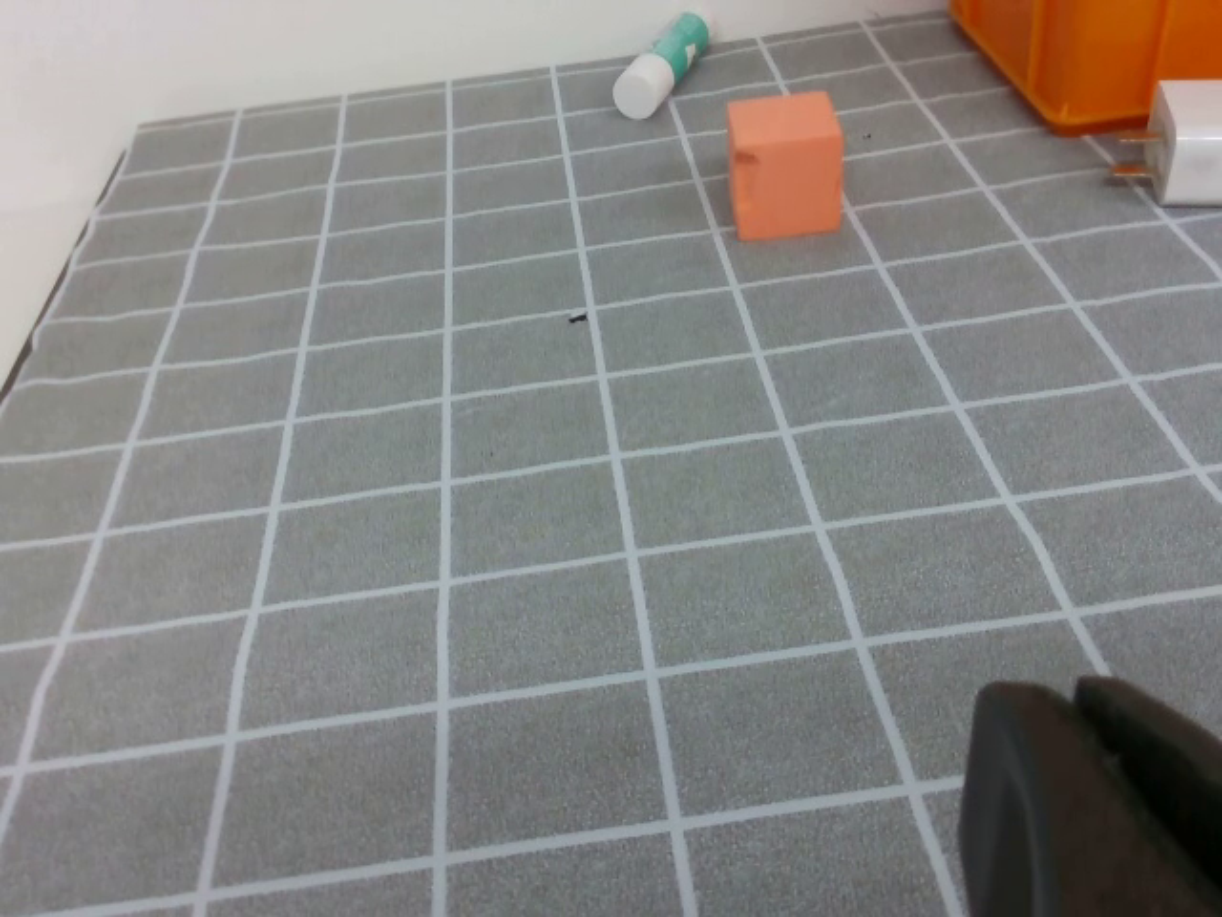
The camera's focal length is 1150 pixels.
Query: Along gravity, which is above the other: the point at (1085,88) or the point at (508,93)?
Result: It's the point at (1085,88).
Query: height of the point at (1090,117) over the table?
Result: Its height is 1.5 centimetres.
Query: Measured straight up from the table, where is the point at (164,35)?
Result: It's 4.5 centimetres up.
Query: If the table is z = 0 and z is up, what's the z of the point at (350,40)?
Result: It's 2.9 centimetres up.
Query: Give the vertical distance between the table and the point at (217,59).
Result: It's 3.0 centimetres up.
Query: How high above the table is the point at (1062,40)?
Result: Its height is 4.4 centimetres.
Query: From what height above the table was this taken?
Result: The camera is at 22.0 centimetres.
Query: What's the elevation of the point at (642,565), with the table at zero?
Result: It's 0.0 centimetres up.
